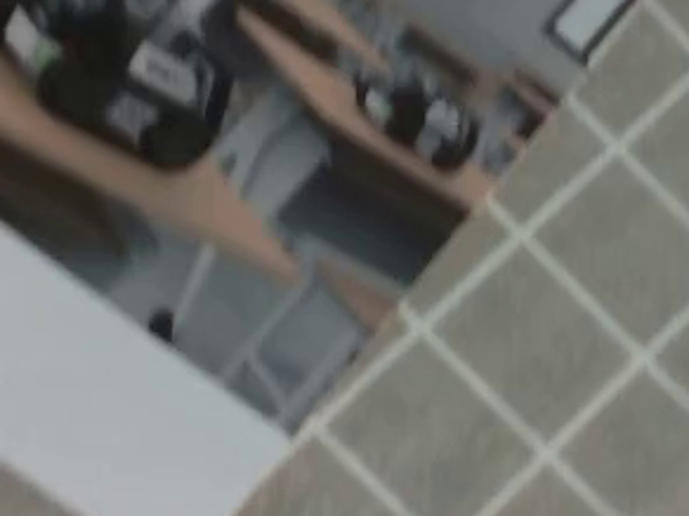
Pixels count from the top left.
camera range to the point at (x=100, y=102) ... 35.9 cm
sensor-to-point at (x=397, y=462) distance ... 36.5 cm
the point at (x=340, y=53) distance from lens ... 37.8 cm
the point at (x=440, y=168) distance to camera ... 38.0 cm
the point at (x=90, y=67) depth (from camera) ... 36.0 cm
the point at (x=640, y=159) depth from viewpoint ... 39.4 cm
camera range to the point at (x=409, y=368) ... 37.1 cm
